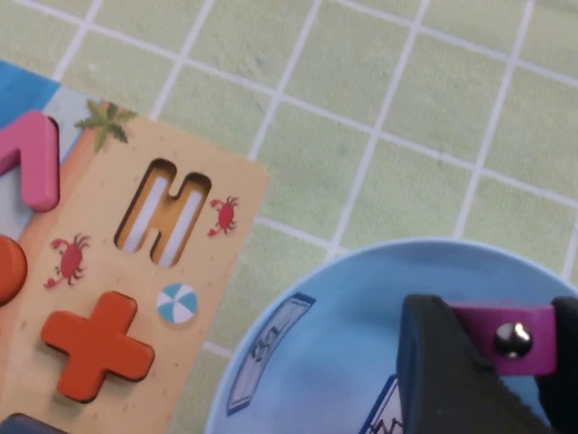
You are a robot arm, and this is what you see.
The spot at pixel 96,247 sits 19.4 centimetres from the camera.
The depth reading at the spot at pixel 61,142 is 20.5 centimetres.
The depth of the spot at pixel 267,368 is 17.1 centimetres.
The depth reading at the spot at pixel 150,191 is 20.0 centimetres.
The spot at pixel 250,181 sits 20.4 centimetres from the camera.
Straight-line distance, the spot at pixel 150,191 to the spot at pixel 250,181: 3.7 centimetres.
